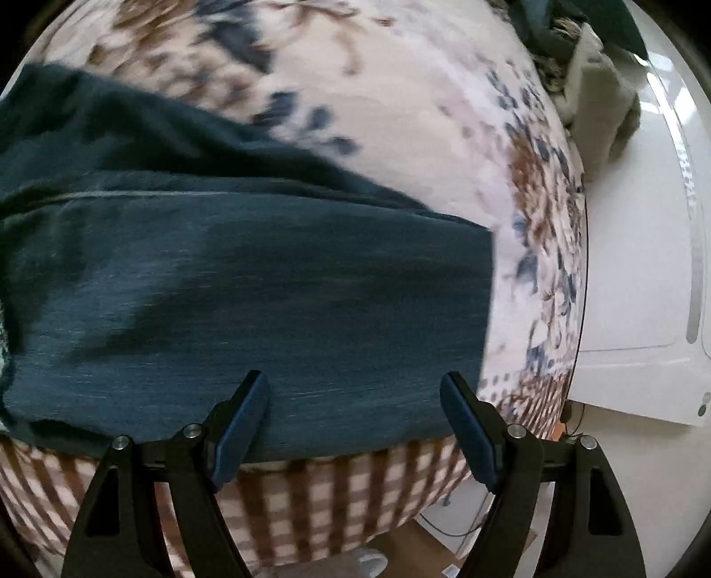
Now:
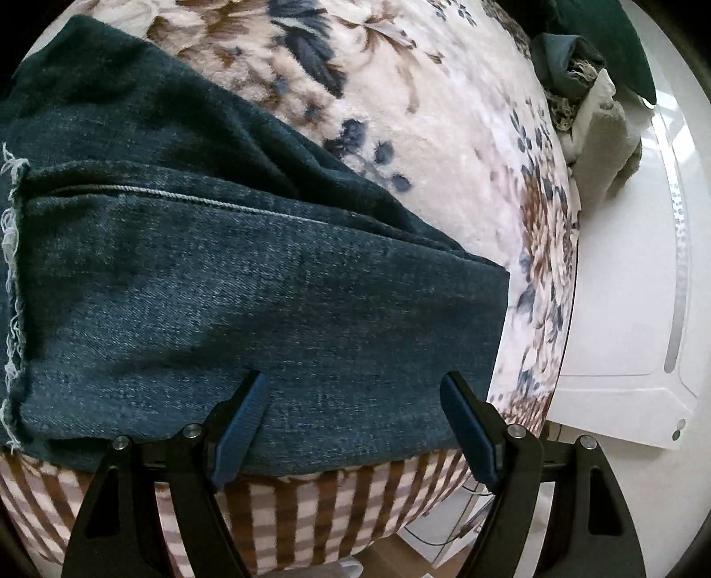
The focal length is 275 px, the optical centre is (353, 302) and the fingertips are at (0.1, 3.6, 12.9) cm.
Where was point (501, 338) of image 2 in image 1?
[491, 309]
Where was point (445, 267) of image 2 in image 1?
[396, 226]
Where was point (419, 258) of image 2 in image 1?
[360, 217]
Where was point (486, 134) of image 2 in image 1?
[455, 91]
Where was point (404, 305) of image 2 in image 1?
[352, 272]
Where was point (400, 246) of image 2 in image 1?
[334, 206]
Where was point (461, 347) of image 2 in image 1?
[442, 322]
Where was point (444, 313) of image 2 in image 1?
[412, 283]
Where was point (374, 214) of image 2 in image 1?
[302, 179]
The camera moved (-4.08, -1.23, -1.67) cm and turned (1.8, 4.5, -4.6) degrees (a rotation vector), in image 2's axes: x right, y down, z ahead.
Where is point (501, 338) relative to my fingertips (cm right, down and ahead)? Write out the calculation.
In image 1: (491, 309)
Lens distortion: too large to triangulate
Estimated depth ≈ 20.9 cm
Right of the camera ≈ 12.6 cm
Down from the camera ≈ 3.1 cm
From the fingertips = (right, down, depth) - fingertips = (12.6, 3.1, 20.9) - (0.1, 3.6, 12.9) = (12.5, -0.5, 8.0) cm
Would closing now pinch that exact spot? no
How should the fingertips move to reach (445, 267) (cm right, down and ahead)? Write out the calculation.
In image 1: (396, 226)
Lens distortion: small
Without the rotation = (396, 226) rotated by (-1.8, -4.5, 4.6) degrees = (379, 239)
Parallax in x = 379 - 445 = -66 px
Pixels from centre = 379 - 353 = 26 px
Depth = (focal length · move right - pixels from centre · move ahead) / parallax = (275 · (-4.08) - 26 · (-1.67)) / (-66) = (-1122 - (-43.42)) / (-66) = -1078.58 / (-66) = 16.3 cm
Right of the camera ≈ 5.7 cm
Down from the camera ≈ -2.1 cm
From the fingertips = (right, down, depth) - fingertips = (5.7, -2.1, 16.3) - (0.1, 3.6, 12.9) = (5.6, -5.7, 3.4) cm
Would closing now pinch that exact spot? no
